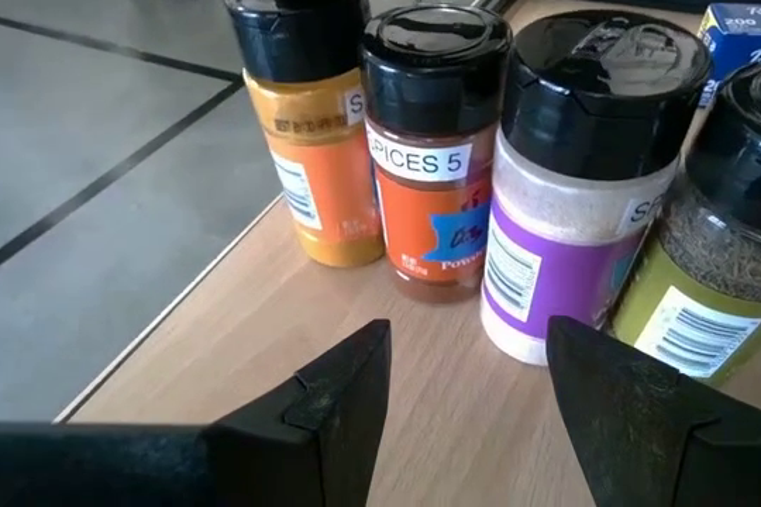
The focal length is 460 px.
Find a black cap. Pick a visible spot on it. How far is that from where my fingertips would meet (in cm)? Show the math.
Where the fingertips would meet: pixel (465, 337), depth ≈ 11.0 cm
Black cap: pixel (609, 69), depth ≈ 9.9 cm
Forward = object depth - fingertip depth = 9.9 - 11.0 = -1.1 cm
Right of the fingertips ≈ 3.1 cm
Down from the fingertips ≈ -6.0 cm
Distance = √(forward² + right² + down²) = √((-1.1)² + 3.1² + (-6.0)²) = 6.8 cm
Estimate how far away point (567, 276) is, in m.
0.133
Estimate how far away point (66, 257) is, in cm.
140.2
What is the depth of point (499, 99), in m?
0.130
